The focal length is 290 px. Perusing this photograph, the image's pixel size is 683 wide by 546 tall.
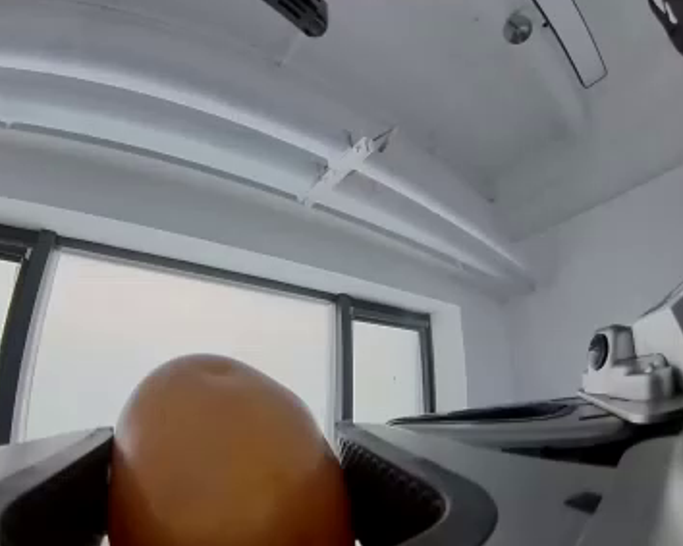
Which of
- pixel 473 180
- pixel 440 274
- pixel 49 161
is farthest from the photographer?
pixel 473 180

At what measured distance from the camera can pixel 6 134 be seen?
1.810 ft

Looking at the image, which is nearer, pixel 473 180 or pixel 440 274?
pixel 440 274

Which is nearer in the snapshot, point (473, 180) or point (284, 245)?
point (284, 245)

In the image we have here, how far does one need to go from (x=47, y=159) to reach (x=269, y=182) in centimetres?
91.3

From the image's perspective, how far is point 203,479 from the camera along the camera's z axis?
2.29 inches

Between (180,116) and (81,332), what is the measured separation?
987 millimetres

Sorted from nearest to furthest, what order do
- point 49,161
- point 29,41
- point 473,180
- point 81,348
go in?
1. point 29,41
2. point 49,161
3. point 81,348
4. point 473,180

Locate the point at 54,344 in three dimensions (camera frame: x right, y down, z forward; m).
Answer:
(-1.147, 0.304, 0.788)

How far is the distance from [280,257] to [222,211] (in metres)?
0.329

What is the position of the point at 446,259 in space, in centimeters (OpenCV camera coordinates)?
(70.2, -9.0, 204.1)

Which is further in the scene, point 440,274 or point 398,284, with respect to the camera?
point 440,274

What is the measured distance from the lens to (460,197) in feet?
8.528

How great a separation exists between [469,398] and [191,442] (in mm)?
2280

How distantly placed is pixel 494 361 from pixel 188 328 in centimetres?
233.4

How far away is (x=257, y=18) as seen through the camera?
1332mm

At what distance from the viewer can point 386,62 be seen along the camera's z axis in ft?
5.631

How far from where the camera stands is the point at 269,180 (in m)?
1.095

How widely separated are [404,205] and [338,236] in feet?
1.190

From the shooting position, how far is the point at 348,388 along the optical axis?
1.643 meters

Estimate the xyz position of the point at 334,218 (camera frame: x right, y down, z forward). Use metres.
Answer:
(-0.028, -0.272, 1.501)

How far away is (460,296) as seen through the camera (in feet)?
7.400

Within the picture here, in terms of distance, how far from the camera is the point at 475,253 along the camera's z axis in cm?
186.5
